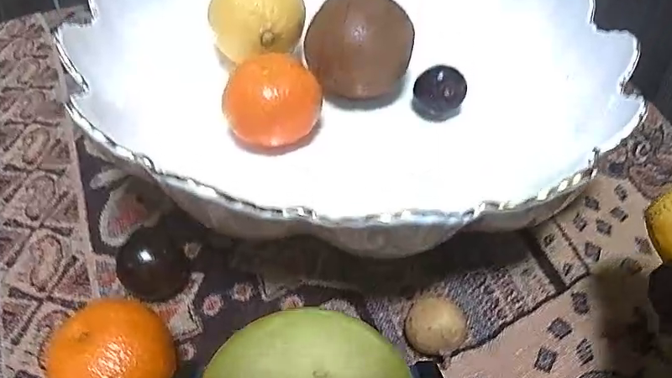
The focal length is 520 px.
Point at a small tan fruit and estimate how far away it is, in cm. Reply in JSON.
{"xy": [436, 325], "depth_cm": 18.0}
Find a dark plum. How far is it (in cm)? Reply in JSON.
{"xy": [438, 91], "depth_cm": 24.3}
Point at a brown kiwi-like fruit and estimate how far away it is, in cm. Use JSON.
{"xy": [359, 43], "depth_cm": 23.4}
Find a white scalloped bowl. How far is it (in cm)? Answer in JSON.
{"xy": [548, 25], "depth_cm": 26.0}
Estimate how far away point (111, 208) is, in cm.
23.1
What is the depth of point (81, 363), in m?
0.15
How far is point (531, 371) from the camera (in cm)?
18.4
